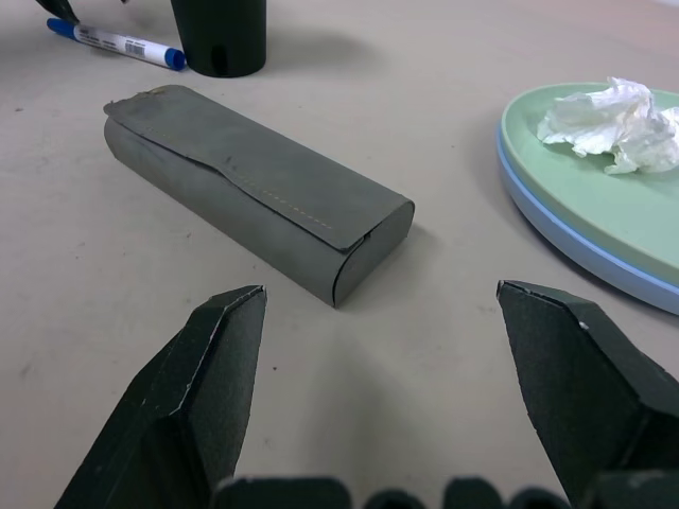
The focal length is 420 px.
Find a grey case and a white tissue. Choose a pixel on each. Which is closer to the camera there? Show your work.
Grey case: at (316, 220), depth ≈ 15.7 cm
White tissue: at (616, 121), depth ≈ 21.0 cm
Depths: 15.7 < 21.0
Answer: grey case
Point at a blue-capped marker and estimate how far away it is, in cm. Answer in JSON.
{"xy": [168, 57], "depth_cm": 28.5}
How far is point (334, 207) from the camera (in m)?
0.162
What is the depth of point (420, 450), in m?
0.130
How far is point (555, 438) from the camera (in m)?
0.077
